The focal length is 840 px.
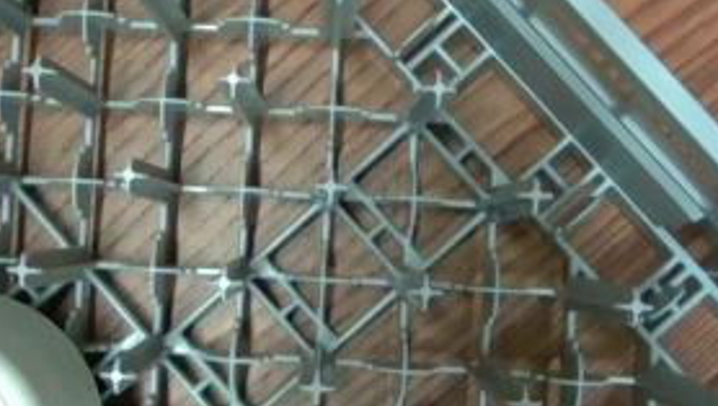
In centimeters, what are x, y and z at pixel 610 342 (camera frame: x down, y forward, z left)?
(6.3, 39.1, -11.2)

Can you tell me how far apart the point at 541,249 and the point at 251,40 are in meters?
0.16

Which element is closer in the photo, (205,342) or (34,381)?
(34,381)

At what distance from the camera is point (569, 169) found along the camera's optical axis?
15.48 inches

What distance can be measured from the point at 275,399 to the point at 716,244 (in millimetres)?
202

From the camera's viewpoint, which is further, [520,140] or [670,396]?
[520,140]

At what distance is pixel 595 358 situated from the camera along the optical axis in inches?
15.37

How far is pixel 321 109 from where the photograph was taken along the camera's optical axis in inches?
15.14

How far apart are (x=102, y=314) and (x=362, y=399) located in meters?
0.13

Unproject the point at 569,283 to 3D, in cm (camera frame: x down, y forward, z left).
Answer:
(3.6, 38.9, -9.3)

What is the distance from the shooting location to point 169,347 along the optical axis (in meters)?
0.38

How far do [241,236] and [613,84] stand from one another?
0.17m

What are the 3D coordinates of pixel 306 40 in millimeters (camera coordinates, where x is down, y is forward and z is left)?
(-76, 395, 26)

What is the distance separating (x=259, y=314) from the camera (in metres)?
0.38

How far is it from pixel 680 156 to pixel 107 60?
0.25 m

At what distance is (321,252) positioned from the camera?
38.7 centimetres

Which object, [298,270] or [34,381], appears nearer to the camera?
[34,381]

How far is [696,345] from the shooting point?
397 mm

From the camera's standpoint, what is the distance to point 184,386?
1.236 feet

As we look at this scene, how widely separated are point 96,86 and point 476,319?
207 mm

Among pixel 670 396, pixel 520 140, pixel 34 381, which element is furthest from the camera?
pixel 520 140

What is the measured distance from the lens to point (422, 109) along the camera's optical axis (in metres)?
0.38

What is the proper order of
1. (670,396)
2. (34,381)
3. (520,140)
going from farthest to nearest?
(520,140), (670,396), (34,381)
